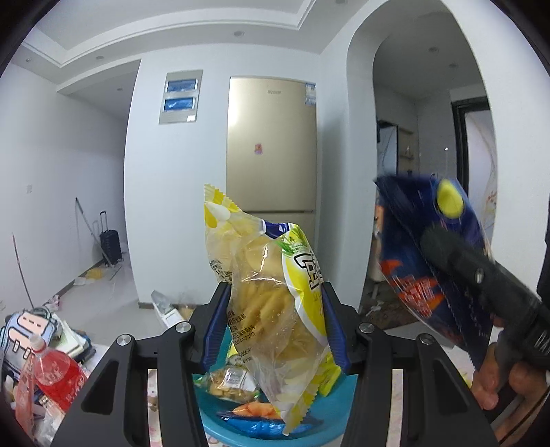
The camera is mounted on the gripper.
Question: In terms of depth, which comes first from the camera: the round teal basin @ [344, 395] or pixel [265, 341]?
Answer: pixel [265, 341]

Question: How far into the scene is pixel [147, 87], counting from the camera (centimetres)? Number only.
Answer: 123.3

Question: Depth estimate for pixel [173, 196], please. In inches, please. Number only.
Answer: 60.0

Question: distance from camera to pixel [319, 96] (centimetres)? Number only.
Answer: 155.7

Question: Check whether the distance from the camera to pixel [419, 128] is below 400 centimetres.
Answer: yes

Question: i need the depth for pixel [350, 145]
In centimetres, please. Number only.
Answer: 125.0

